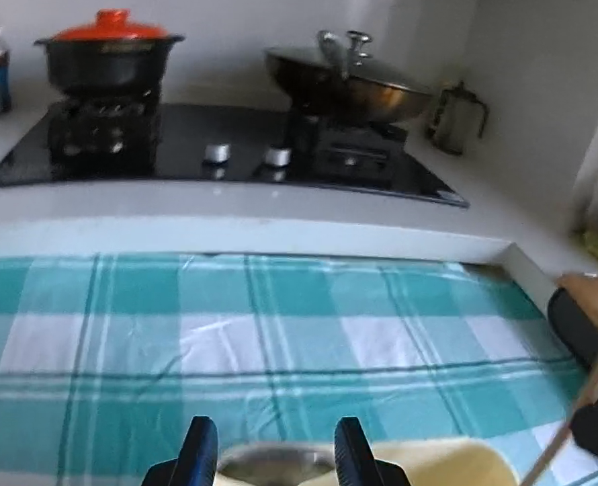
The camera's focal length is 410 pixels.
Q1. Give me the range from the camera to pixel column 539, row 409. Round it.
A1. Somewhere near 0.38 m.

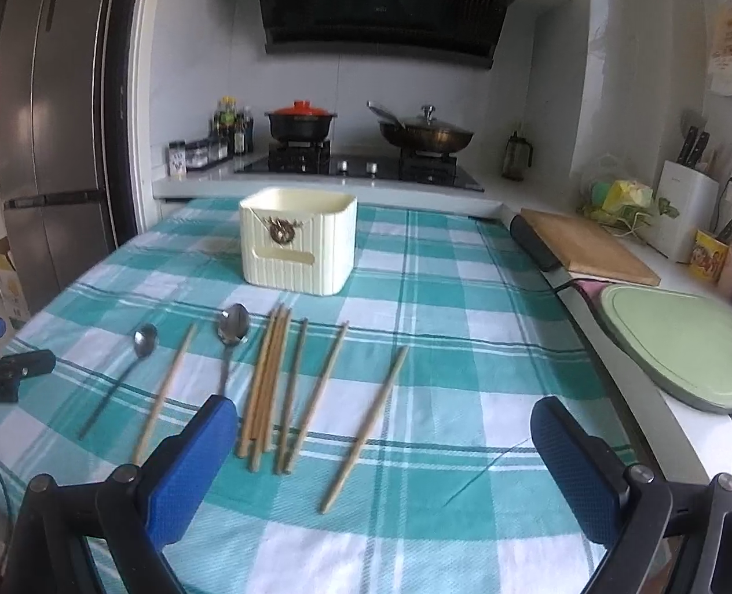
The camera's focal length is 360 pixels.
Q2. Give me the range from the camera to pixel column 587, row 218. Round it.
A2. Somewhere near 0.85 m.

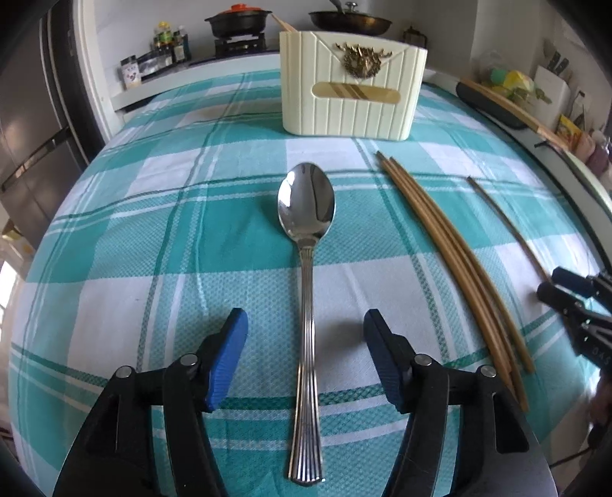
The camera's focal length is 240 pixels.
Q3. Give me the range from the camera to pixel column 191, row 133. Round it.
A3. Somewhere near 0.27 m.

